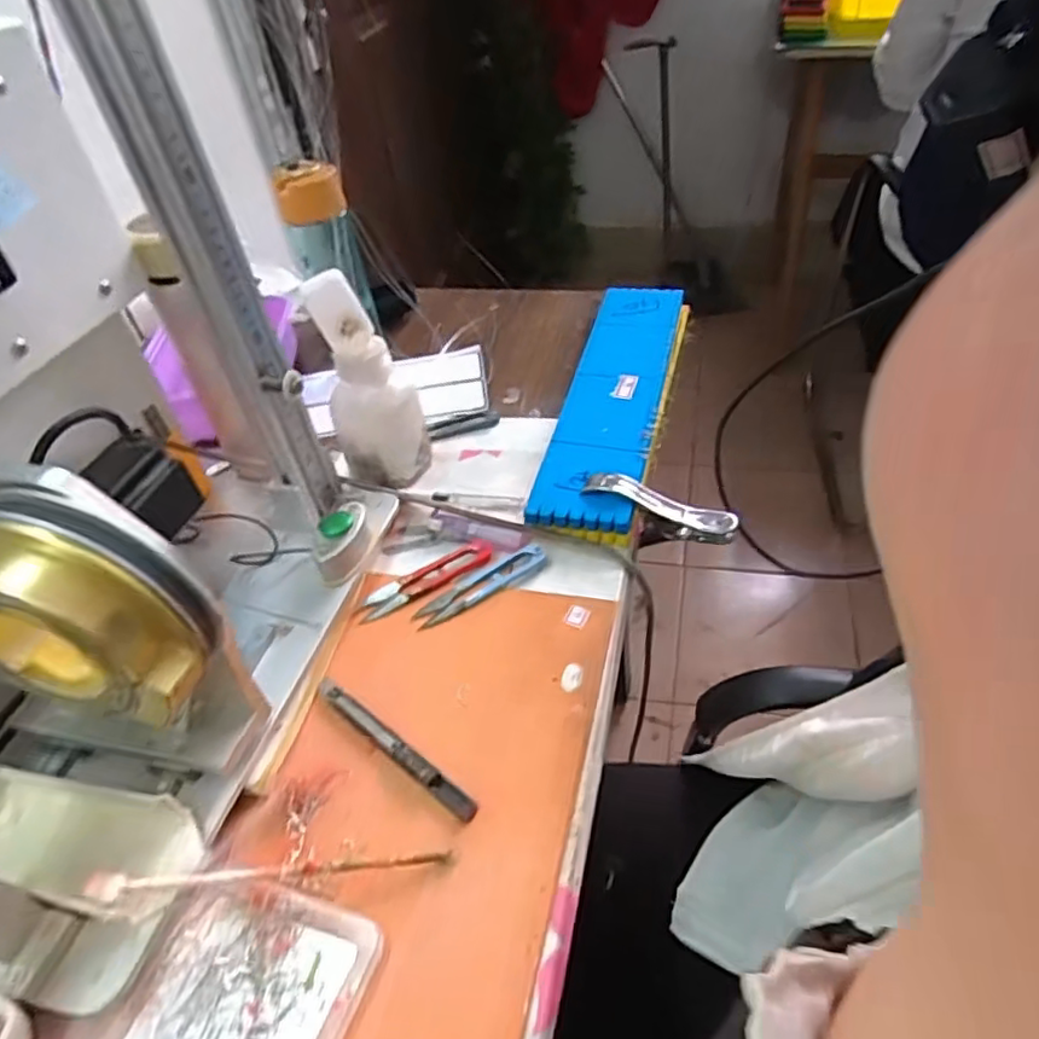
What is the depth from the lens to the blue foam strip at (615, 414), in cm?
66.1
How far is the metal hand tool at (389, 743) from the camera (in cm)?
42.9
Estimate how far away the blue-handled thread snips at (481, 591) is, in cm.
51.6
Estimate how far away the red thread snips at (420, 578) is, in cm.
52.4
